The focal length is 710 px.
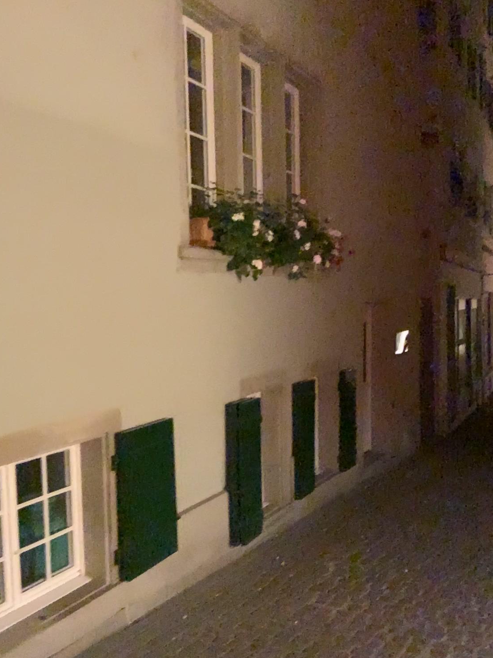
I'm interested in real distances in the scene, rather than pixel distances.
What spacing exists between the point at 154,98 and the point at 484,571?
12.0 feet

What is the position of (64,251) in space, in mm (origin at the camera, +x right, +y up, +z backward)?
(-909, 385, -3574)

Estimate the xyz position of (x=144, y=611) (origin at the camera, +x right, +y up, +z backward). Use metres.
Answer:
(-0.59, -1.63, -4.06)

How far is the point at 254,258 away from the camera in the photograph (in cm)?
479

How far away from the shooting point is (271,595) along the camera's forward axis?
4.34 m

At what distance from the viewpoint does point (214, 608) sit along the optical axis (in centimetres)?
414

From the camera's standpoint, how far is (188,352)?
4672 mm

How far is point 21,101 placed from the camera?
3.29 metres

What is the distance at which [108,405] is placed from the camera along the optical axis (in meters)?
3.93

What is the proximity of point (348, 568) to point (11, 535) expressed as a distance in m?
2.32

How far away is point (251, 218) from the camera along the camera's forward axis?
4880 millimetres

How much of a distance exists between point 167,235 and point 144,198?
0.32 m

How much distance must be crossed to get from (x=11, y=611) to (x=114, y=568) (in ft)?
2.24

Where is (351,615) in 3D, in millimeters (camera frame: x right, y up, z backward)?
(602, -1641, -4023)

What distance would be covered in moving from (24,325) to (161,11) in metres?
2.21

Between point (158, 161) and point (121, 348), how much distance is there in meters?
1.18

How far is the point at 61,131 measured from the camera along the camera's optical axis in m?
3.54

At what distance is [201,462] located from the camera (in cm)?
488
